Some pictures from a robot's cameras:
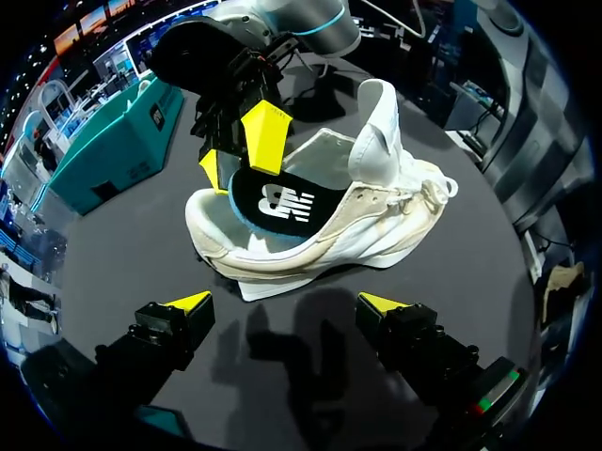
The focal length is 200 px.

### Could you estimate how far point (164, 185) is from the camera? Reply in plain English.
That's 287 millimetres.

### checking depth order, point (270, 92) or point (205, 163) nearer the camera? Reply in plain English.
The nearer one is point (270, 92).

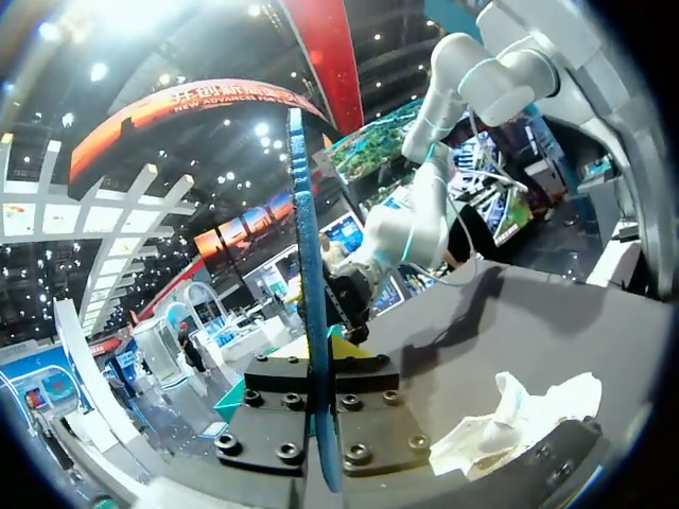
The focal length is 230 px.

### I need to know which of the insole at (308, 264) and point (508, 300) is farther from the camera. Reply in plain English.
It's point (508, 300).

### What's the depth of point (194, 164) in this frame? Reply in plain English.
Its depth is about 4542 millimetres.

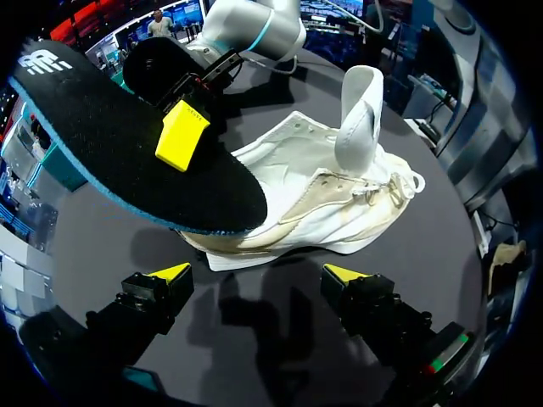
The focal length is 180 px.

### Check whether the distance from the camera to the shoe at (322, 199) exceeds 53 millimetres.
yes

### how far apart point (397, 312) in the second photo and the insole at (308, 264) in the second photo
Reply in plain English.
Approximately 876 millimetres.

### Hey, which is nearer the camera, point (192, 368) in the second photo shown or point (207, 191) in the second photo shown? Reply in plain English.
Point (192, 368) in the second photo shown is closer.

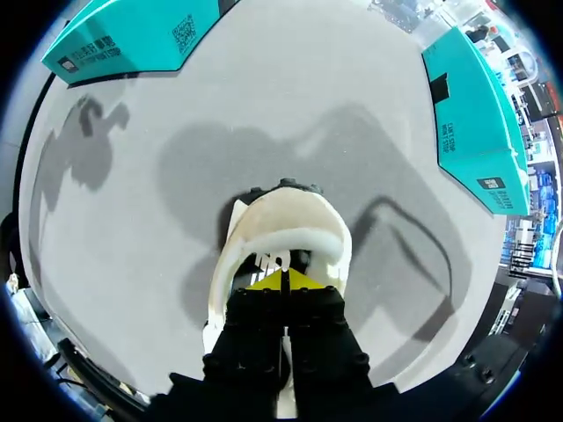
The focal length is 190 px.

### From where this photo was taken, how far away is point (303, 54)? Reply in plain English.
I'd estimate 189 millimetres.

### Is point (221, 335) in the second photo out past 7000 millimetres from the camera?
no

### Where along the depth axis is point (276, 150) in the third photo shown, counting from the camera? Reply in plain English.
Roughly 152 millimetres from the viewpoint.

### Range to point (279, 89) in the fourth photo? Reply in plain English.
The camera is 184 millimetres from point (279, 89) in the fourth photo.

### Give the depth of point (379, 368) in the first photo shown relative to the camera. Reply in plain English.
Point (379, 368) in the first photo shown sits about 152 millimetres away.

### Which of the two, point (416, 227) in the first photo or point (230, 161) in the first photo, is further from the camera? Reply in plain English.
Point (416, 227) in the first photo is more distant.

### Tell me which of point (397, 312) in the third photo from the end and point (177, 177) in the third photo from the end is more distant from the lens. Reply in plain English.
Point (177, 177) in the third photo from the end is farther.

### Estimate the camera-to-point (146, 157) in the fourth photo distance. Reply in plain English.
Its depth is about 161 millimetres.

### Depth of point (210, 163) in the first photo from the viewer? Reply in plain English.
That's 138 millimetres.

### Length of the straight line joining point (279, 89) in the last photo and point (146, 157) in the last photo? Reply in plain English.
I'd say 168 millimetres.

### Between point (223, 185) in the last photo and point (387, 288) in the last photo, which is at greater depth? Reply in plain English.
It would be point (387, 288) in the last photo.

